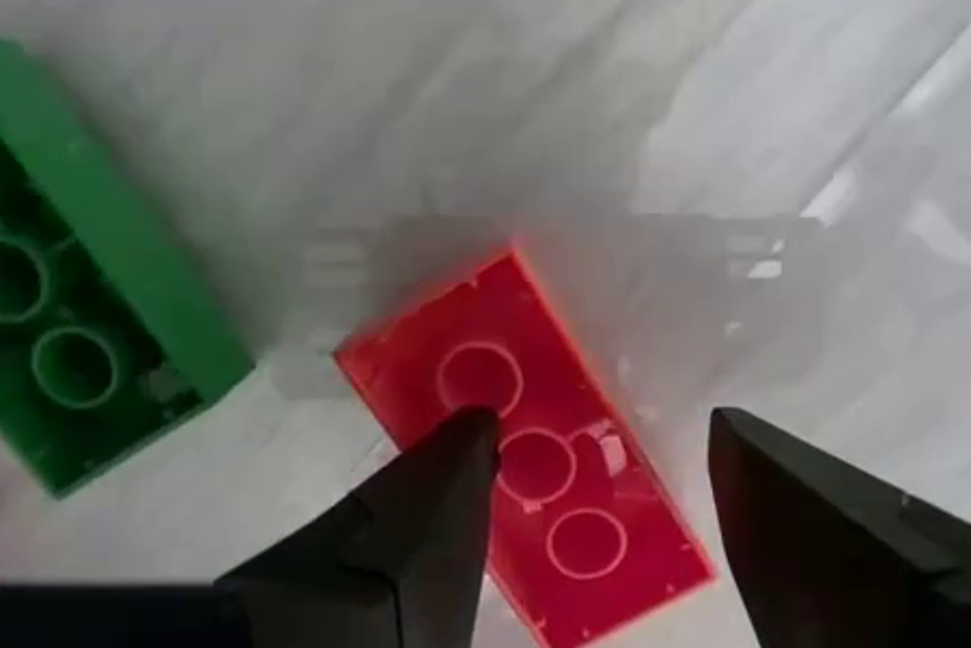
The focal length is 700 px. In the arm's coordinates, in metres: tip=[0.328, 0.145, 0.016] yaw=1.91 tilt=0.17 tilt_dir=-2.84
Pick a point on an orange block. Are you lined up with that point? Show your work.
Orange block: at (528, 455)
Where the gripper would land: (591, 442)
Error right in the image ~ -0.009 m
Error up in the image ~ -0.002 m
Image right, in the arm's axes = (cos(yaw), sin(yaw)) = (cos(1.91), sin(1.91)) = (-0.333, 0.943)
Image up, in the arm's axes = (-sin(yaw), cos(yaw)) = (-0.943, -0.333)
Move = error right * image right + error up * image up = -0.009 * (-0.333, 0.943) + (-0.002) * (-0.943, -0.333) = (0.005, -0.008) m
Goal = tip + move = (0.328, 0.145) + (0.005, -0.008) = (0.333, 0.137) m
Distance to move = sqrt(0.005**2 + (-0.008)**2) = 0.009 m
Lined up (within 0.02 m)? 0.009 < 0.02, so yes
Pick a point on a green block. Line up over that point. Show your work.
Green block: at (29, 250)
Where the gripper would land: (591, 442)
Error right in the image ~ -0.076 m
Error up in the image ~ 0.030 m
Image right, in the arm's axes = (cos(yaw), sin(yaw)) = (cos(1.91), sin(1.91)) = (-0.333, 0.943)
Image up, in the arm's axes = (-sin(yaw), cos(yaw)) = (-0.943, -0.333)
Move = error right * image right + error up * image up = -0.076 * (-0.333, 0.943) + 0.030 * (-0.943, -0.333) = (-0.003, -0.082) m
Goal = tip + move = (0.328, 0.145) + (-0.003, -0.082) = (0.325, 0.063) m
Distance to move = sqrt((-0.003)**2 + (-0.082)**2) = 0.082 m
Lined up before moving (within 0.02 m)? 0.082 >= 0.02, so no
